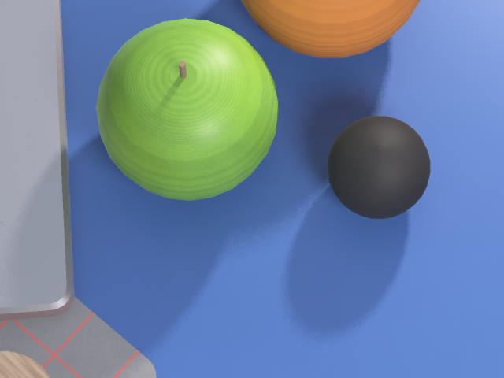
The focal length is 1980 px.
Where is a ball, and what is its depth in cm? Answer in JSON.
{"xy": [379, 167], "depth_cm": 74.5}
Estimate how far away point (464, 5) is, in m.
0.812
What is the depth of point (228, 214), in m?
0.780
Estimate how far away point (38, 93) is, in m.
0.787
